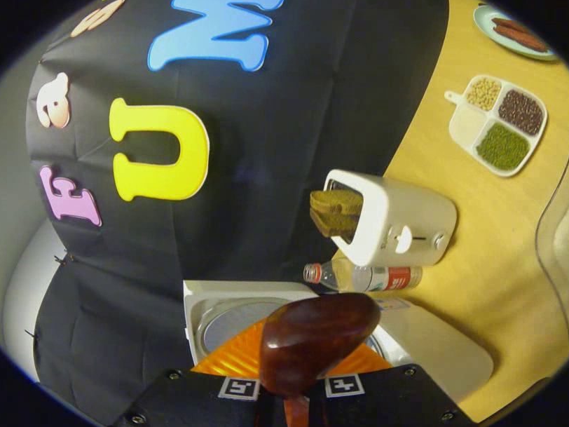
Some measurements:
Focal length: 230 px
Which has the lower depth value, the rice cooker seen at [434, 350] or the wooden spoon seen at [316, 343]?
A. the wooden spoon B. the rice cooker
A.

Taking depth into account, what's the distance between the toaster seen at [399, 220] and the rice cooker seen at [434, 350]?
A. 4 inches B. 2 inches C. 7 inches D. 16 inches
C.

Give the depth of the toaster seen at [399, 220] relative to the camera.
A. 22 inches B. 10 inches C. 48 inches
B.

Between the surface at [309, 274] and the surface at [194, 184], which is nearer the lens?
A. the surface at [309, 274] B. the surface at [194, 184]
A.

